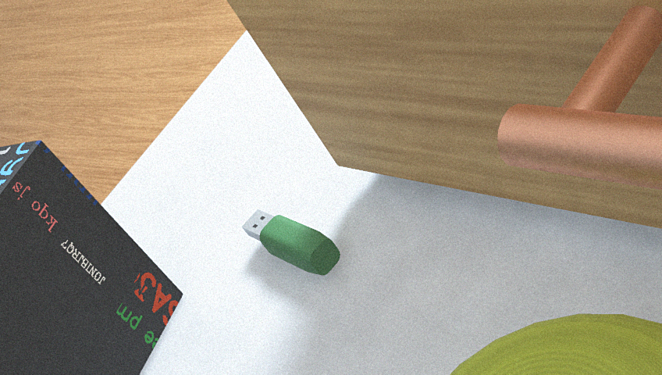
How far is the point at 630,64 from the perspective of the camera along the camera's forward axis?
0.149m

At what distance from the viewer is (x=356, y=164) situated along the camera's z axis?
0.892ft

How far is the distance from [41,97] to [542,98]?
279.4cm

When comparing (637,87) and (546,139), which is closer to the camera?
(546,139)

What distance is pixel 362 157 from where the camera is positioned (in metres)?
0.266

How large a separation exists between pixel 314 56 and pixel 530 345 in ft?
0.406

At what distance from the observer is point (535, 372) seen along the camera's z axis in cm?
12.8

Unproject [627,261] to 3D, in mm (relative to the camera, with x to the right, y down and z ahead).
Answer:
(71, 18, 213)

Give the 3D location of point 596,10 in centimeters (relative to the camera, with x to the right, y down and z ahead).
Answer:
(4.9, -3.2, 16.3)

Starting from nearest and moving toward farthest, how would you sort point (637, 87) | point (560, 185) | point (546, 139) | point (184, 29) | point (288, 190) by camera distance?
point (546, 139) → point (637, 87) → point (560, 185) → point (288, 190) → point (184, 29)

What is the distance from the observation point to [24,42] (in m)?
3.279

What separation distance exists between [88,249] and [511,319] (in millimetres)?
124

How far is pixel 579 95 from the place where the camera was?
0.480 ft

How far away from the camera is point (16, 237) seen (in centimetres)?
24.0

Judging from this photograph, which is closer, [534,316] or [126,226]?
[534,316]

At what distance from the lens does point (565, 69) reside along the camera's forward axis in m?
0.180

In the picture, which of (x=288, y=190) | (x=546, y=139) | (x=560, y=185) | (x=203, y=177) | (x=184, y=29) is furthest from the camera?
(x=184, y=29)

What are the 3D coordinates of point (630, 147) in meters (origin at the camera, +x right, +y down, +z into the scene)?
(0.045, -0.006, 0.132)

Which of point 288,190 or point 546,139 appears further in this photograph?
point 288,190

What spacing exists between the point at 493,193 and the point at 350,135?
4.8cm

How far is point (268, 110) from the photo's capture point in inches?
13.74

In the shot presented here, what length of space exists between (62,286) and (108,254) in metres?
0.019

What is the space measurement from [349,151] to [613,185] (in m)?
0.090
